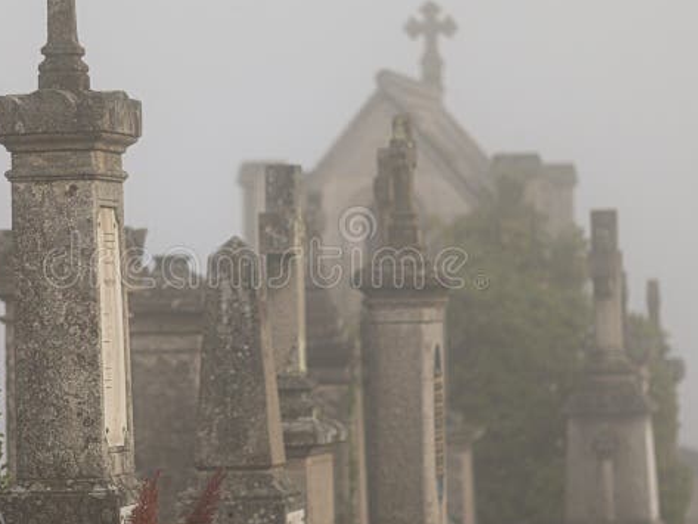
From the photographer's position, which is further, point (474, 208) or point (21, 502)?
point (474, 208)

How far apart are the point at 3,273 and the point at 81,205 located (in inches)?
184

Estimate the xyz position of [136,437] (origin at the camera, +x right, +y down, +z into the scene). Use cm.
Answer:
(-177, 147, 1944)

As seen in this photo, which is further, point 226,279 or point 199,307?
point 199,307

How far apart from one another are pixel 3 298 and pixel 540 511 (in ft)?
60.1

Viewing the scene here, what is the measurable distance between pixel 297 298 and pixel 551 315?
18.6m

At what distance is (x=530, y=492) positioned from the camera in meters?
35.7

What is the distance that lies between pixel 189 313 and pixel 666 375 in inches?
853

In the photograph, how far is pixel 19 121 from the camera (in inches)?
525

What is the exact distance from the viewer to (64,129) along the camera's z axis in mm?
13305

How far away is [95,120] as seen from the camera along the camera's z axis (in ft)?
43.6

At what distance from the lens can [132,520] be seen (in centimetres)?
1301

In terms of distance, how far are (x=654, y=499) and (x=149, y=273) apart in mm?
13946

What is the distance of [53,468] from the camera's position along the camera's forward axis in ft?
43.8

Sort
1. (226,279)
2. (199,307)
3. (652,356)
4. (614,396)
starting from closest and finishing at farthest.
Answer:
(226,279)
(199,307)
(614,396)
(652,356)

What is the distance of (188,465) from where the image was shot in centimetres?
1963

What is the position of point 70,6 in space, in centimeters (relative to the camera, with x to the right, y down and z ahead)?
(-167, -153, 1391)

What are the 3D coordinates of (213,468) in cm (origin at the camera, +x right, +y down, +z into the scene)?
(-98, 149, 1675)

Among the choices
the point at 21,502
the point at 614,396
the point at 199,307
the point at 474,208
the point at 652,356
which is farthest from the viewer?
the point at 474,208

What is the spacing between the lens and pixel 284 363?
1984cm

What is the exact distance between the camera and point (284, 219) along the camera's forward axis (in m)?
19.7

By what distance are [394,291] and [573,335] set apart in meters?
16.9

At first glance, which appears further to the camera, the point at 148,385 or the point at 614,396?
the point at 614,396
